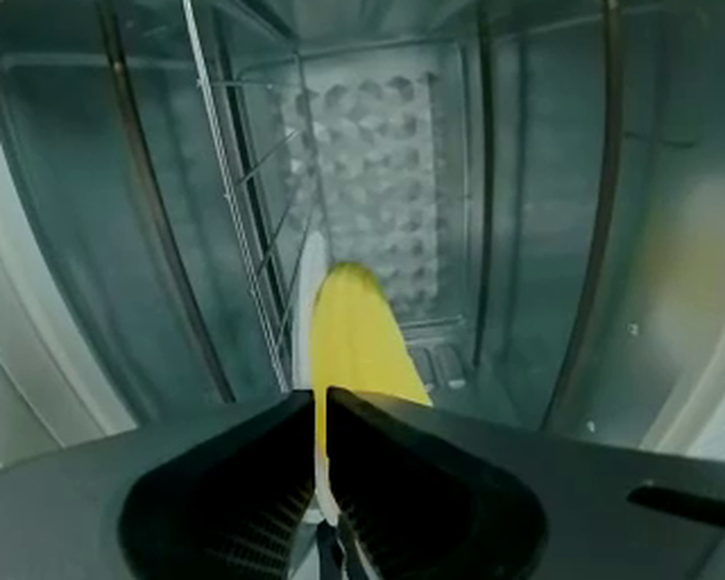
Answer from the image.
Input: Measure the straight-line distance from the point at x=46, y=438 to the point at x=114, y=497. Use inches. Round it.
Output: roughly 4 in
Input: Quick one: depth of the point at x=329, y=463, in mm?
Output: The camera is 112 mm from the point at x=329, y=463.
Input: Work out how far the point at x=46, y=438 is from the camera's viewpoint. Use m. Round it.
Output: It's about 0.10 m away.
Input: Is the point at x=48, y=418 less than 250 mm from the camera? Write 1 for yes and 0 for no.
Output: 1
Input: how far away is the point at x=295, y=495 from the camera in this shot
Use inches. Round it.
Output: It's about 4 in away.
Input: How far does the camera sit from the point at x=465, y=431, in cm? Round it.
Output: Roughly 8 cm from the viewpoint.
